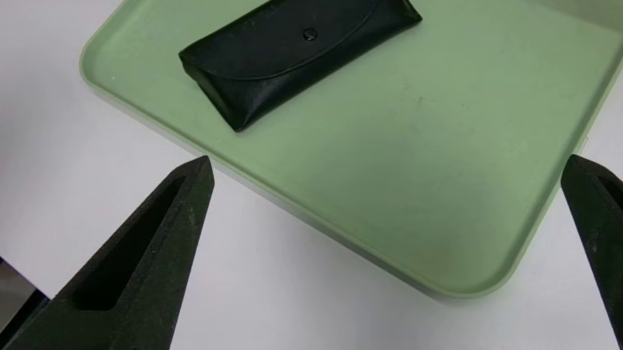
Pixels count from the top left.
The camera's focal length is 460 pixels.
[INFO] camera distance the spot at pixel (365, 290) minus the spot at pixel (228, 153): -5.9 cm.
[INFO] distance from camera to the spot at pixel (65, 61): 42.5 cm.
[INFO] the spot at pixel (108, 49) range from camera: 41.5 cm.
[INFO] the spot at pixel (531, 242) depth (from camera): 27.4 cm.
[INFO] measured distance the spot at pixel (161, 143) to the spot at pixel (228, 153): 5.9 cm.
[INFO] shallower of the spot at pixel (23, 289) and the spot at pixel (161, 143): The spot at pixel (161, 143).
